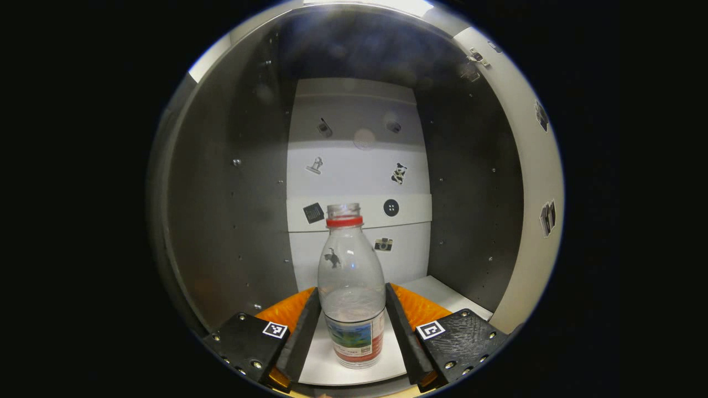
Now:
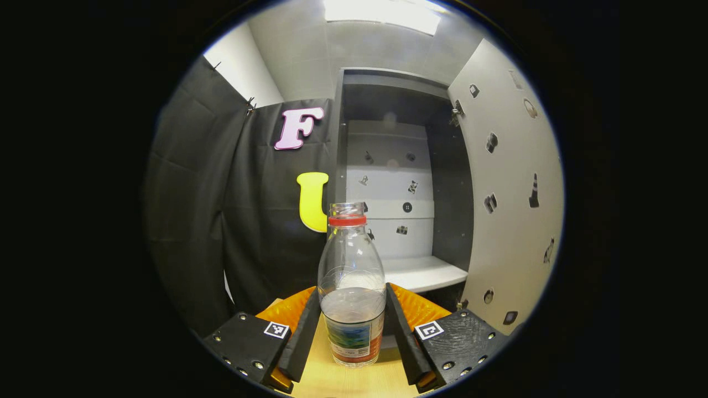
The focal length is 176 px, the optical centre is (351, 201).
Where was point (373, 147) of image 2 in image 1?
[332, 111]
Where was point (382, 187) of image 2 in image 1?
[348, 175]
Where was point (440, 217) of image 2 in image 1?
[442, 222]
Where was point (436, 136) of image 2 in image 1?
[433, 97]
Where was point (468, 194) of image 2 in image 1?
[506, 192]
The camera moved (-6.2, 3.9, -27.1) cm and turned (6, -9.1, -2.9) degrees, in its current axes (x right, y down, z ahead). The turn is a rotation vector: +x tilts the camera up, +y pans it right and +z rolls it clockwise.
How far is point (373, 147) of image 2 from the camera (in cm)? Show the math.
In image 1: (332, 111)
Lens distortion: too large to triangulate
Depth by eye ≈ 66.8 cm
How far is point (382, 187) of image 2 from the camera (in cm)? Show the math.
In image 1: (348, 175)
Lens distortion: small
With the camera's turn undone = (348, 175) rotated by (-6, 9.1, 2.9) degrees = (377, 194)
Shift in y = 194 - 187 = 7 px, too small to triangulate
Depth by eye ≈ 66.4 cm
